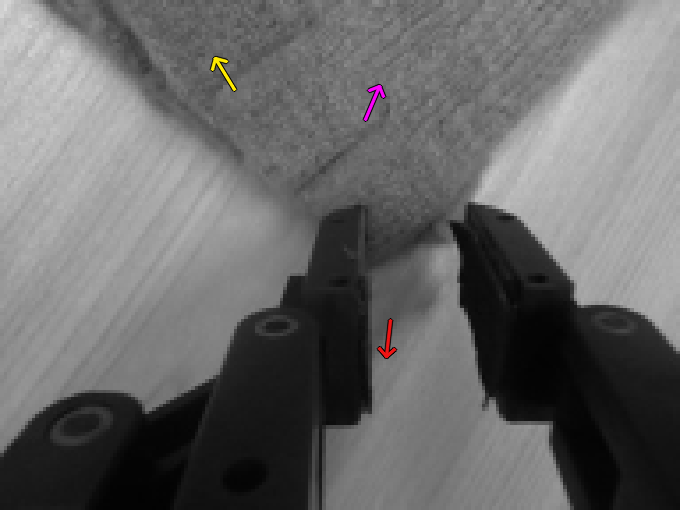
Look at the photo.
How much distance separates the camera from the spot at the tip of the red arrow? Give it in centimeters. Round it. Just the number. 11
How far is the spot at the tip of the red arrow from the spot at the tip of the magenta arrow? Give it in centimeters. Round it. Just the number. 6
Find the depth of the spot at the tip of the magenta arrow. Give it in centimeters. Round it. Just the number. 11
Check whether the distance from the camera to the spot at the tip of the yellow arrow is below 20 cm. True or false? True.
